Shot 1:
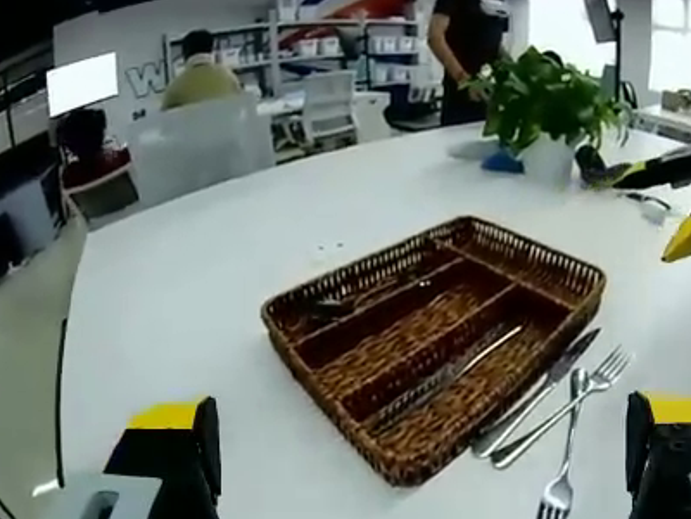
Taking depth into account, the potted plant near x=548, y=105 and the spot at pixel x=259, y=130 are 0.868 m apart.
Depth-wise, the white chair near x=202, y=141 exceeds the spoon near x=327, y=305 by 0.606 m.
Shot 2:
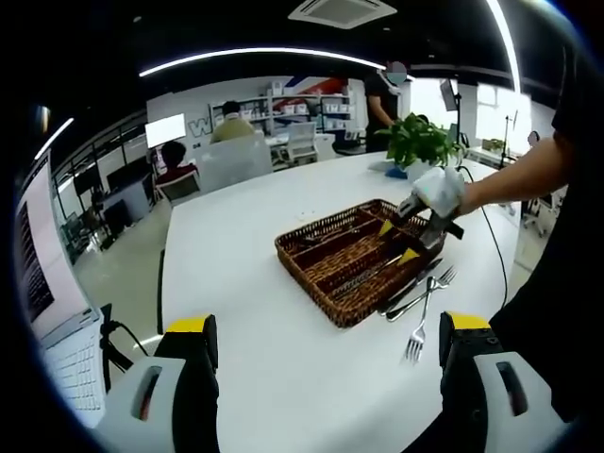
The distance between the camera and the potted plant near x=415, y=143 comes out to 0.702 m.
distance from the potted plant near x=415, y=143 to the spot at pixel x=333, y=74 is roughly 5.654 m
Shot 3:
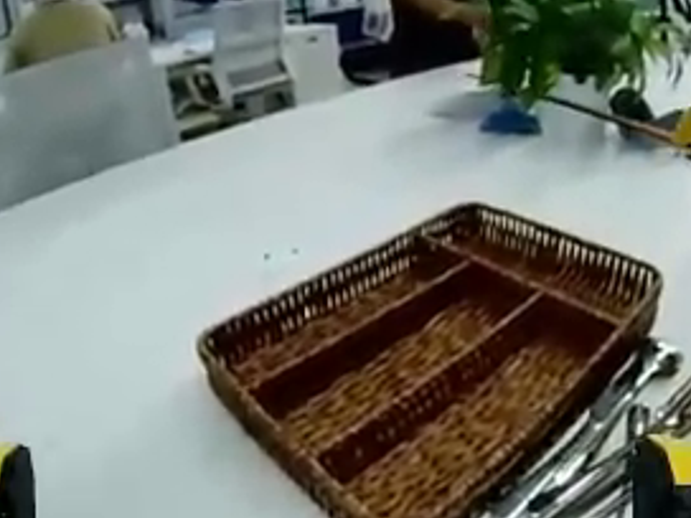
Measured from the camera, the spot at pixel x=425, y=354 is 0.452 m away.
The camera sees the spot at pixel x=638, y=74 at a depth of 0.754 m.
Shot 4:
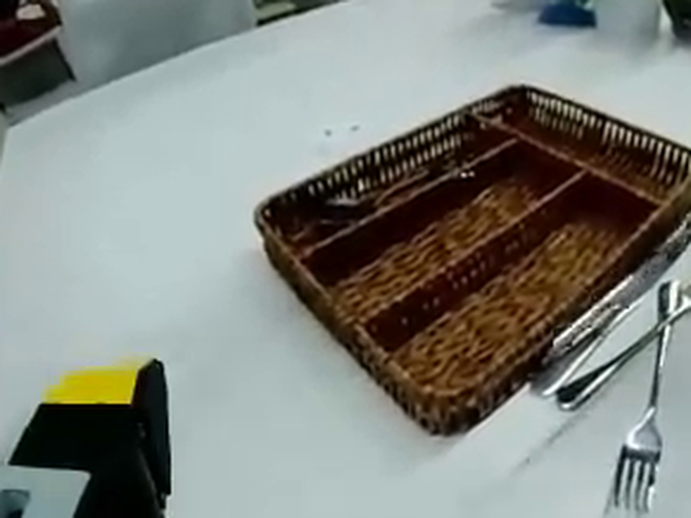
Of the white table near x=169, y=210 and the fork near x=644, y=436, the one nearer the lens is the fork.
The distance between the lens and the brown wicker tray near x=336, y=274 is 0.412 m.
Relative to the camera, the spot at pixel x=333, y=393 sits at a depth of 0.338 m.
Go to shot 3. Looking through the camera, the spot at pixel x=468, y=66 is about 1.561 m away.
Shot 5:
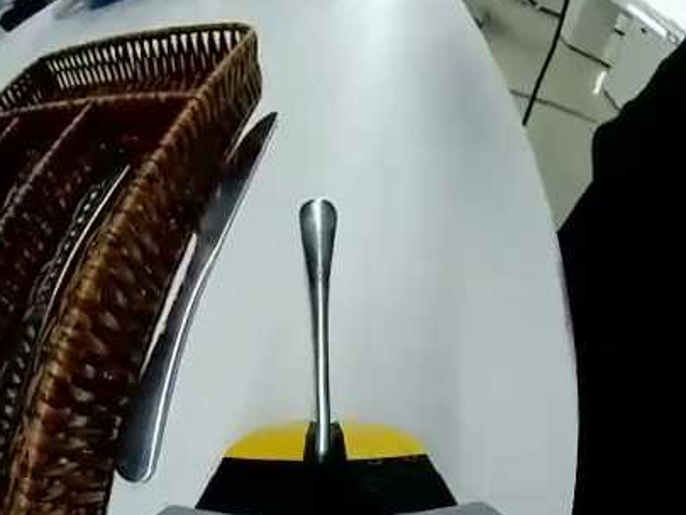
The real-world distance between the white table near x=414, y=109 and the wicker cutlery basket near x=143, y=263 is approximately 0.208 m.
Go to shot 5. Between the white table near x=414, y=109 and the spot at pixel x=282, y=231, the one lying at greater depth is the white table near x=414, y=109.
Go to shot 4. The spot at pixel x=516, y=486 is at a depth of 0.264 m.
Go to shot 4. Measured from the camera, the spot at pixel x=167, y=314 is 0.417 m away.
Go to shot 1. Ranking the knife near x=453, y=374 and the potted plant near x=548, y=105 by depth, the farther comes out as the potted plant.
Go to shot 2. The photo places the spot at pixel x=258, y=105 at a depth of 4.256 m.
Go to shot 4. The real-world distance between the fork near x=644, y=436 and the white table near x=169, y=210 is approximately 0.493 m.
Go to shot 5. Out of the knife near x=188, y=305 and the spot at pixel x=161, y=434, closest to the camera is the spot at pixel x=161, y=434.
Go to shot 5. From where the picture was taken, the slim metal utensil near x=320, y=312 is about 0.153 m away.
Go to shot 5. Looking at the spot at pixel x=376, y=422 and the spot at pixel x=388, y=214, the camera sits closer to the spot at pixel x=376, y=422.
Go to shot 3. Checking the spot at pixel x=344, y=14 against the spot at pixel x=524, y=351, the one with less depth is the spot at pixel x=524, y=351.
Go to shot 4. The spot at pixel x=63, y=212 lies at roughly 0.567 m from the camera.
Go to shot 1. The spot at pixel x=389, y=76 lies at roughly 4.903 m from the camera.
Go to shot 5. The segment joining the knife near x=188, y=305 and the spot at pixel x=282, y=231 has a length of 0.059 m.
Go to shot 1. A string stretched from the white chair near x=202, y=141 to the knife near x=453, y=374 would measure 1.022 m.
